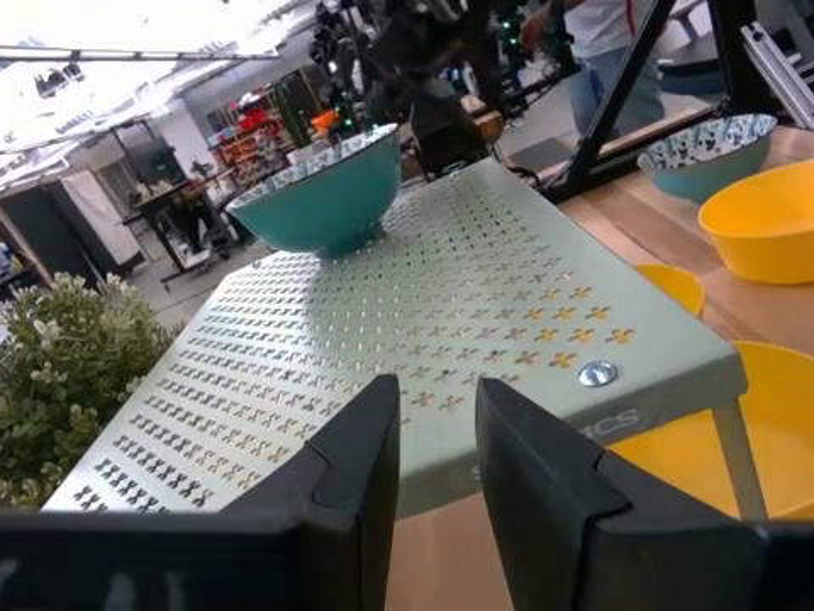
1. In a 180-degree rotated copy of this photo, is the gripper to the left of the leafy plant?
Yes.
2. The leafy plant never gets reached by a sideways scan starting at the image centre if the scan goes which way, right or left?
Right.
